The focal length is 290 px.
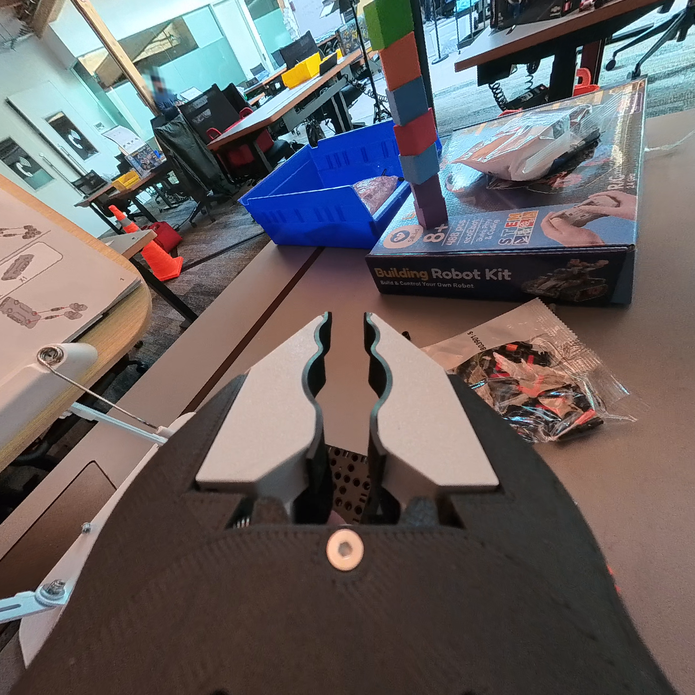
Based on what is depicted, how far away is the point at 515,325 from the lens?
0.258m

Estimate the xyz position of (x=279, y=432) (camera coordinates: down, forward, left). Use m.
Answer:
(0.022, 0.075, 0.017)

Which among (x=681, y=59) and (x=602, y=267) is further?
(x=681, y=59)

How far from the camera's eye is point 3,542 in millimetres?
348

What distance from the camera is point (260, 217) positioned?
21.27 inches

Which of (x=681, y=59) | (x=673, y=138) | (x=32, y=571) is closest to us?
(x=32, y=571)

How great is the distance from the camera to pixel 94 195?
13.138 feet

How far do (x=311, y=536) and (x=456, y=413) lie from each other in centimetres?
4.9

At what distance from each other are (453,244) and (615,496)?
0.736 ft

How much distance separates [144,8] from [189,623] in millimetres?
8305

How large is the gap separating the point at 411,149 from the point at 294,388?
10.54 inches

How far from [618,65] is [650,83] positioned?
43.9 cm

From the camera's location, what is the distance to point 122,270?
7.91 inches

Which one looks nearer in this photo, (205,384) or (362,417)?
(362,417)

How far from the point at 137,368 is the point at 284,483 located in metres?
2.308

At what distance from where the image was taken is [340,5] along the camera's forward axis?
2.158 m

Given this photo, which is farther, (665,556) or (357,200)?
(357,200)

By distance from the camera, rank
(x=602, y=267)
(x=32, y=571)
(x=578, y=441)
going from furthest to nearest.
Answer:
(x=32, y=571), (x=602, y=267), (x=578, y=441)

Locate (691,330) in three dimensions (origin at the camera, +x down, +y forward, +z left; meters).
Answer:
(-0.012, 0.209, -0.247)

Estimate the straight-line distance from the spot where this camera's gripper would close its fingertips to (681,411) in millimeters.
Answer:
219

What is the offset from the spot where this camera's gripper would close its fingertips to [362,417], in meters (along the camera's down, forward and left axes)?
(0.080, 0.117, -0.013)

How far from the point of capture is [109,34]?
186.87 inches

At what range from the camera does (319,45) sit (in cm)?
358.5

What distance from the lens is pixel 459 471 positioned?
0.066 meters

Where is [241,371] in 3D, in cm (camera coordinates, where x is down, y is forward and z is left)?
(3.2, 38.0, 13.8)

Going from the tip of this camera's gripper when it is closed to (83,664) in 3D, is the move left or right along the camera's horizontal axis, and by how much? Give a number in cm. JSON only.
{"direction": "left", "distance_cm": 3.5}

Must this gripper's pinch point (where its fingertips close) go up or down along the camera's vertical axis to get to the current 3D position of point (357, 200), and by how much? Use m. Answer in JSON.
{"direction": "up", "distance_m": 0.172}
